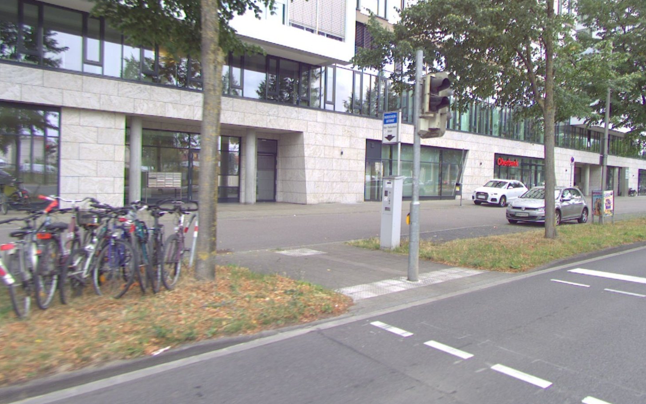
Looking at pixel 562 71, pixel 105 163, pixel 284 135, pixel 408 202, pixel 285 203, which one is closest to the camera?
pixel 562 71

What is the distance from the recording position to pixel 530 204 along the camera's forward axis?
1702 centimetres

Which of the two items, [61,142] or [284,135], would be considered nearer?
[61,142]

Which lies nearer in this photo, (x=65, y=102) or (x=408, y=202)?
(x=65, y=102)

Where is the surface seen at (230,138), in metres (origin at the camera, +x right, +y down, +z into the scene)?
(-4.81, -3.19, 22.94)

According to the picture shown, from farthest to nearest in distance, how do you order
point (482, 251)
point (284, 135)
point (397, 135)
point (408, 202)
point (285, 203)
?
point (408, 202) → point (284, 135) → point (285, 203) → point (397, 135) → point (482, 251)

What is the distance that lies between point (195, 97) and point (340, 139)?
8260mm

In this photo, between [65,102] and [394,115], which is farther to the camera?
[65,102]

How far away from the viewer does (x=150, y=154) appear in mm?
26778

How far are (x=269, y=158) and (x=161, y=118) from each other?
747 cm

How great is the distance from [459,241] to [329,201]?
13.6 metres

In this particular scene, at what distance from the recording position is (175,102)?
1815cm

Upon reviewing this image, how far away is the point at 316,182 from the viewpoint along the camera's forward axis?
23.0m

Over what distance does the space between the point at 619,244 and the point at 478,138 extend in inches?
889

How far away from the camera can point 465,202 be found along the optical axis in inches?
1052

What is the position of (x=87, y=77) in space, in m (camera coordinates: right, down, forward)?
(-8.63, -4.41, 16.10)

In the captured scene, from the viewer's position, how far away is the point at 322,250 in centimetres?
980

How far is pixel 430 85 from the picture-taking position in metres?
6.54

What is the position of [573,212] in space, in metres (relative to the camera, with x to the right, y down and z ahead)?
(9.27, 0.36, 16.29)

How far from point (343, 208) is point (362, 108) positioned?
1003 centimetres

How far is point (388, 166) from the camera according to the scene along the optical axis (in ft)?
89.0

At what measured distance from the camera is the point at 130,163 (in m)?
18.1

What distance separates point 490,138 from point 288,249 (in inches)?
1082
